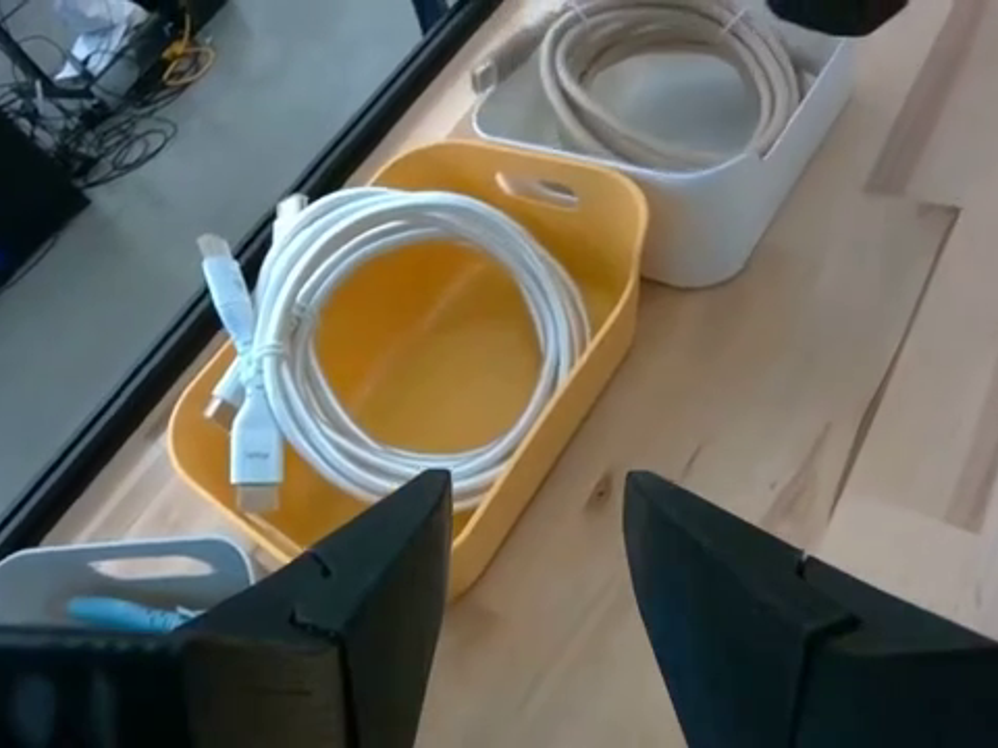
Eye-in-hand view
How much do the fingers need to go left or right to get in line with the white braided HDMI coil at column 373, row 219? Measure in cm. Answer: 4.9 centimeters to the left
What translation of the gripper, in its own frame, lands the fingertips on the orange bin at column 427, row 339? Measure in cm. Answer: 2.9 centimeters to the left, then 5.3 centimeters down, then 26.7 centimeters forward
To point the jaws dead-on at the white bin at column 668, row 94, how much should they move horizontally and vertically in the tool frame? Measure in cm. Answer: 11.6 centimeters to the right, then 7.9 centimeters up
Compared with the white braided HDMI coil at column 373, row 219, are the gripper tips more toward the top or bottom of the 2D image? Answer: bottom
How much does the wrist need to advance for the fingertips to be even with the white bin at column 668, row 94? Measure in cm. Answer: ~34.6 centimeters
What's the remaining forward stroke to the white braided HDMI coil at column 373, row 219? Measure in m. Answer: ~0.208 meters
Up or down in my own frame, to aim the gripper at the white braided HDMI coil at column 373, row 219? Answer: up
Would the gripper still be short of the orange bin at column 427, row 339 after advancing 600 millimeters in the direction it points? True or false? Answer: false
